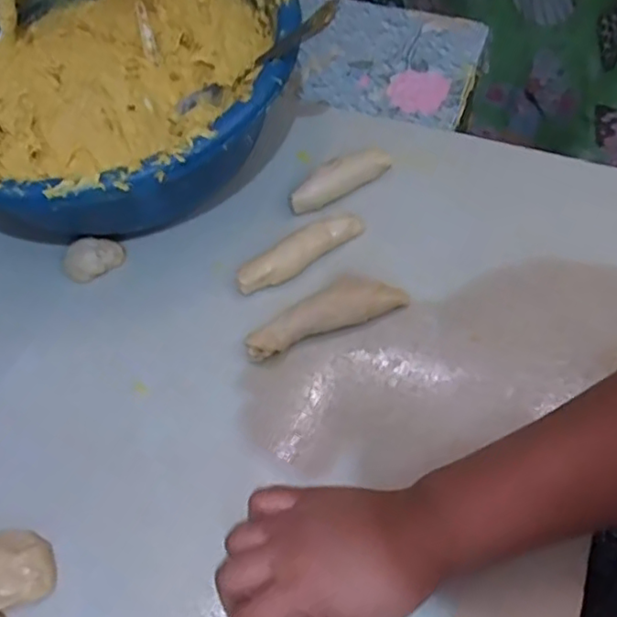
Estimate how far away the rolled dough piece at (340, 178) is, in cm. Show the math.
Edges: (291, 206), (388, 154)
Real size ≈ 9.3 cm
Apparent size = √((388 − 291)² + (206 − 154)²) = 110 px
Focal length ≈ 630 px
Depth = focal length × real size / apparent size = 630 × 9.3 / 110 = 53.3 cm
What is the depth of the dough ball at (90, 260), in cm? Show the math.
Edges: (65, 272), (120, 244)
Real size ≈ 4.9 cm
Apparent size = √((120 − 65)² + (272 − 244)²) = 62 px
Depth = focal length × real size / apparent size = 630 × 4.9 / 62 = 49.8 cm
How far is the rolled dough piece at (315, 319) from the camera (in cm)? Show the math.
Edges: (245, 345), (400, 288)
Real size ≈ 12.0 cm
Apparent size = √((400 − 245)² + (345 − 288)²) = 165 px
Depth = focal length × real size / apparent size = 630 × 12.0 / 165 = 45.8 cm
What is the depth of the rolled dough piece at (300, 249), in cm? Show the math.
Edges: (239, 290), (355, 215)
Real size ≈ 10.7 cm
Apparent size = √((355 − 239)² + (290 − 215)²) = 138 px
Depth = focal length × real size / apparent size = 630 × 10.7 / 138 = 48.8 cm
